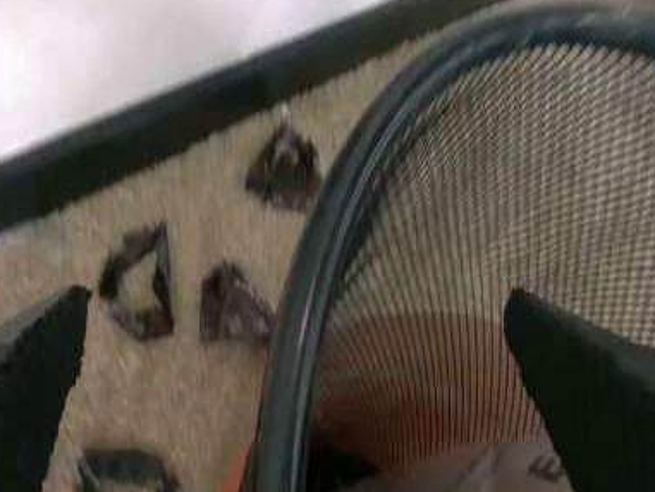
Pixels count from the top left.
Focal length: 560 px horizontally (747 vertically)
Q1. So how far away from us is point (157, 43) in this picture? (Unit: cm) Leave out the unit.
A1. 32.8

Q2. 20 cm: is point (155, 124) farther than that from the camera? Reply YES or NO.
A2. YES

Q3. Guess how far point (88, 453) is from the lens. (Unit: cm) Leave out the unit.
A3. 30.4

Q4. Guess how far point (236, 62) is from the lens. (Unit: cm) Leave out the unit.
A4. 39.4

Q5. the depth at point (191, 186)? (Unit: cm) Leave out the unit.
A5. 40.1

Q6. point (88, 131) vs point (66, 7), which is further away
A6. point (88, 131)

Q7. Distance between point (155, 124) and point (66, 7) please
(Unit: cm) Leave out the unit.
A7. 10.6

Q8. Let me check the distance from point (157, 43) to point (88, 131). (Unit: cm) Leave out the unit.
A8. 5.9

